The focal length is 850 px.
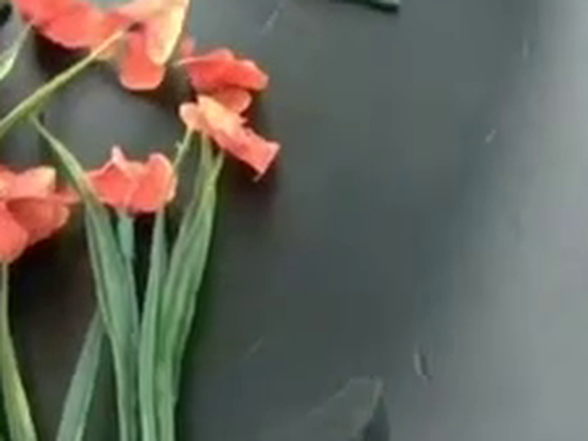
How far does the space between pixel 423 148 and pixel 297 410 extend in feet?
0.323

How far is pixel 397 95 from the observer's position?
0.295 meters

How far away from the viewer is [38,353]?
0.244 metres

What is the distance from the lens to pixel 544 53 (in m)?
0.302

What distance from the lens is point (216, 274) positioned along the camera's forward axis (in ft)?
0.847

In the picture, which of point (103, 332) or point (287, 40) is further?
point (287, 40)

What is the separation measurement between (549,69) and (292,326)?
13.4cm

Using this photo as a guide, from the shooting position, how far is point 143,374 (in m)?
0.227

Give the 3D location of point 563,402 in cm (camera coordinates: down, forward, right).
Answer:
(5.0, 22.3, 7.3)

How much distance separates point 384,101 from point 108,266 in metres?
0.107

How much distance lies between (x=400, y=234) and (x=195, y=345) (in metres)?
0.067

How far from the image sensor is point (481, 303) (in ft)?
0.802

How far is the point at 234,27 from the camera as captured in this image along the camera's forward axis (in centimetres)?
31.8

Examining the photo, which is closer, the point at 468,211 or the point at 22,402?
the point at 22,402

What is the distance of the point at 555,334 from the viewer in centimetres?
23.6

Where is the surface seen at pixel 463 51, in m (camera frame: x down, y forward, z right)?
(-0.061, 0.305, 0.061)

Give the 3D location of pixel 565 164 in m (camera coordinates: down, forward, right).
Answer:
(-0.019, 0.271, 0.089)

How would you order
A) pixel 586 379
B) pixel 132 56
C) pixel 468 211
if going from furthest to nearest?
pixel 132 56
pixel 468 211
pixel 586 379

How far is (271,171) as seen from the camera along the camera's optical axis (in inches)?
10.98

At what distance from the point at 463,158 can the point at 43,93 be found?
0.125 meters

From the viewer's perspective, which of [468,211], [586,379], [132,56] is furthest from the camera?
[132,56]

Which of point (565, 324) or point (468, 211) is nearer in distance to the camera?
point (565, 324)

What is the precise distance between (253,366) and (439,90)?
118 millimetres
